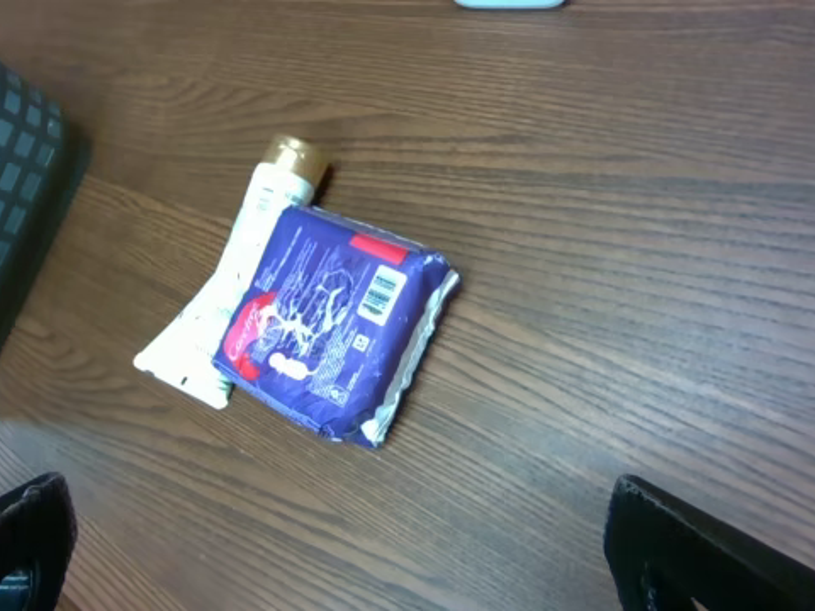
Starting from the centre of the picture, which direction leads toward the white tube, right or left?
left
If the arm must grab whichever item is horizontally nearer the right edge of the image, which does it take, the white tube or the white barcode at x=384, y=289?
the white barcode
